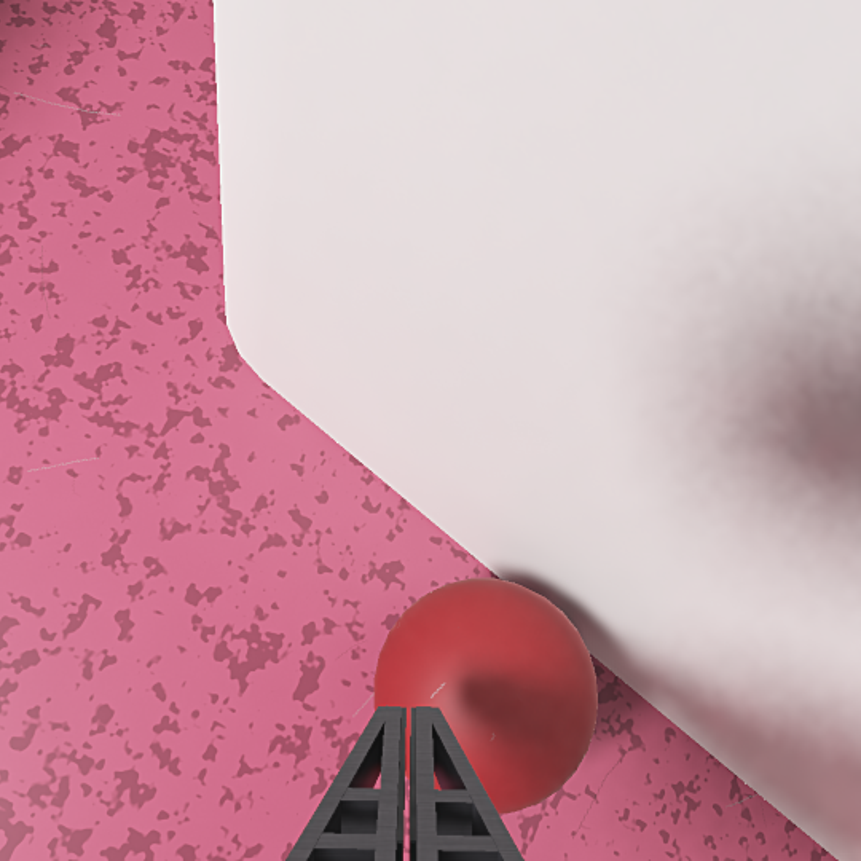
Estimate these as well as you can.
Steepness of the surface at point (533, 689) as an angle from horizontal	8°
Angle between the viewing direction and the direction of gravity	22°
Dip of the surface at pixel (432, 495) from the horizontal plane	90°
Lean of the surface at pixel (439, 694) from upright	53°
